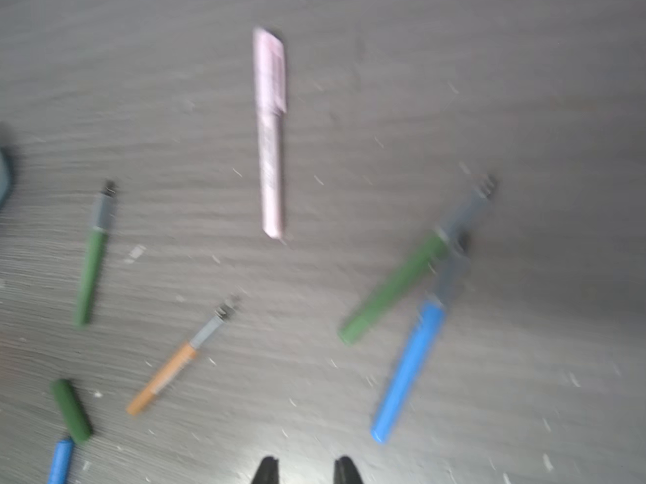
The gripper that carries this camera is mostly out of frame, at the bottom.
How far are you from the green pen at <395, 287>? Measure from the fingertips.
Approx. 12.6 centimetres.
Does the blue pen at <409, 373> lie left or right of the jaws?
Right.
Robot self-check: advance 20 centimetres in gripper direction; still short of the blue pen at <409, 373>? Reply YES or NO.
NO.
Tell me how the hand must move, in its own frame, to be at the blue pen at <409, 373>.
Right 5.4 centimetres; down 3.9 centimetres; forward 8.5 centimetres.
